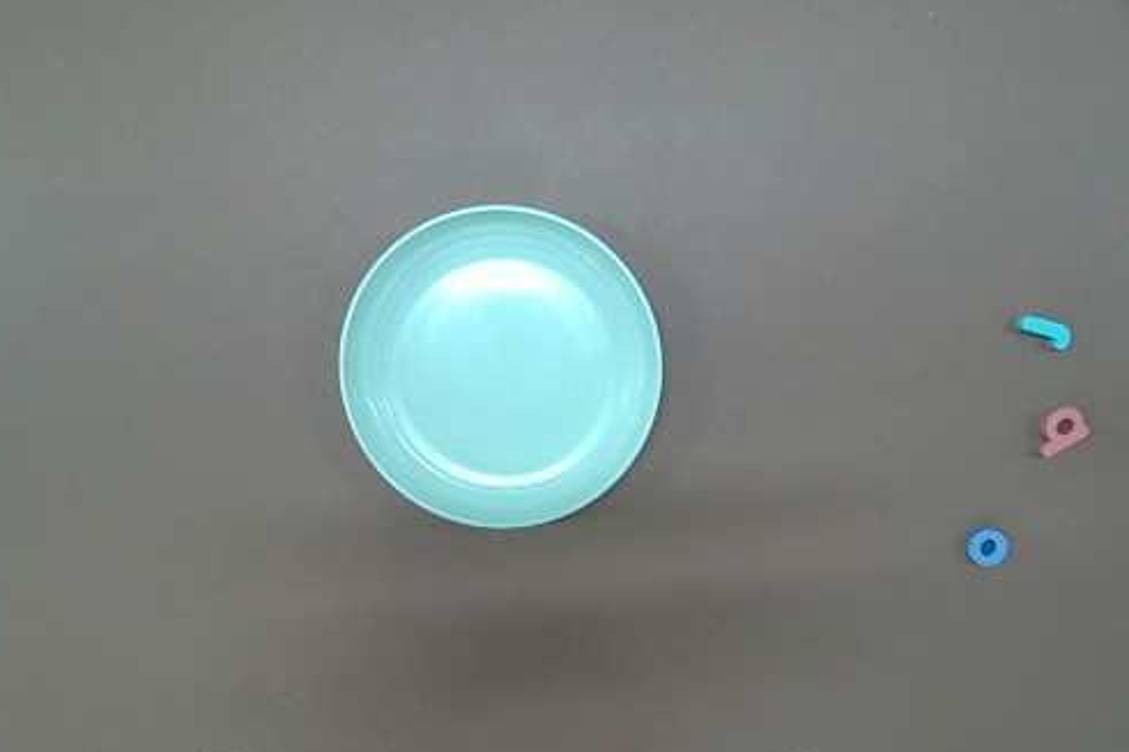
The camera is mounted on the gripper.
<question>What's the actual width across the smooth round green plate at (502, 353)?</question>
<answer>19.6 cm</answer>
